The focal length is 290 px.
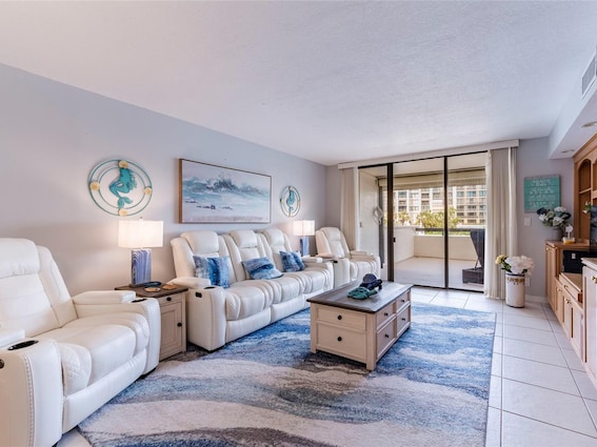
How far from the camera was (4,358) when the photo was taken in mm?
1467

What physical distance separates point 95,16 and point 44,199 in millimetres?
1558

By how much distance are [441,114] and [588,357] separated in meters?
2.48

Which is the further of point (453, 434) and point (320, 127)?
point (320, 127)

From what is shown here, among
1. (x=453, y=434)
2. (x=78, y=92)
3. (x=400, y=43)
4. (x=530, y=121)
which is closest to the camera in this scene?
(x=453, y=434)

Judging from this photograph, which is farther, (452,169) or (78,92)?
(452,169)

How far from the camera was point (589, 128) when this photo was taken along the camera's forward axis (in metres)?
2.60

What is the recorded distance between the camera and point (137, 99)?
9.54ft

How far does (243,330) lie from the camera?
2922mm

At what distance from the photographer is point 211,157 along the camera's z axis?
150 inches

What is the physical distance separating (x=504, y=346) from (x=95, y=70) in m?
4.24

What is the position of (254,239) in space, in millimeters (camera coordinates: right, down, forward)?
(-593, 216, 4020)

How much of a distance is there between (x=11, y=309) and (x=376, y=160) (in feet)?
16.4

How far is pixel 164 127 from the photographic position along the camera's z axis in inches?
131

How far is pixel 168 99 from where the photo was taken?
2.88 meters

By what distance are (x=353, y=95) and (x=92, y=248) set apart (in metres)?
2.78

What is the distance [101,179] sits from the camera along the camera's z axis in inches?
111

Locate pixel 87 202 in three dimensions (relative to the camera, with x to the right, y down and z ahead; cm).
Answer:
(-190, -19, 275)

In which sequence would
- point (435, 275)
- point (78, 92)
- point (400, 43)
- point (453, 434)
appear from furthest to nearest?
point (435, 275) → point (78, 92) → point (400, 43) → point (453, 434)

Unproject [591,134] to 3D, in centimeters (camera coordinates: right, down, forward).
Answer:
(290, -89, 275)

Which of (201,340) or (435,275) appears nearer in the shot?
(201,340)

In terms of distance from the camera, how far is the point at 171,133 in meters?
3.38

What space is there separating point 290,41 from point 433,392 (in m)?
2.54
